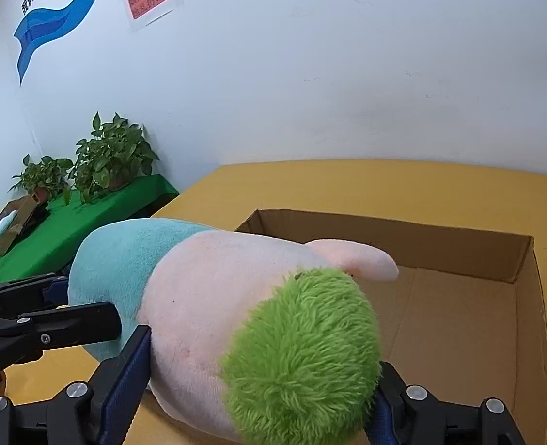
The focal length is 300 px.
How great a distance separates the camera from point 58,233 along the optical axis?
95.3 centimetres

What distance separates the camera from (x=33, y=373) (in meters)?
0.352

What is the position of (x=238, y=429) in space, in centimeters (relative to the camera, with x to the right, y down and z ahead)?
(-1.0, 6.7, 8.0)

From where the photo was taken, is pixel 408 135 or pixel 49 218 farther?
pixel 49 218

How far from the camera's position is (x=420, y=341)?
0.304 meters

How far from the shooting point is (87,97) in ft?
3.942

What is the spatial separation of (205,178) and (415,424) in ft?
3.385

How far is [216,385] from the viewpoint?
0.283ft

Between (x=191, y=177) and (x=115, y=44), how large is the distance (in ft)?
2.334

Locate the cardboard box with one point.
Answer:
(535, 305)

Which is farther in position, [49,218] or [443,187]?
[49,218]

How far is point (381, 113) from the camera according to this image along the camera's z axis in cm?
77.1

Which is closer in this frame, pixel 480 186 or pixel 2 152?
pixel 480 186

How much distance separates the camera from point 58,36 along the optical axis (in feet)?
3.461

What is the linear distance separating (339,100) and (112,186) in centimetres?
99.1

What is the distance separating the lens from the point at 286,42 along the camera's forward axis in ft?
2.523

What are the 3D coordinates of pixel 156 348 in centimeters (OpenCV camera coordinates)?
(-4.3, 4.7, 9.7)

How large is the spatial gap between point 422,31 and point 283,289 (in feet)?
2.667
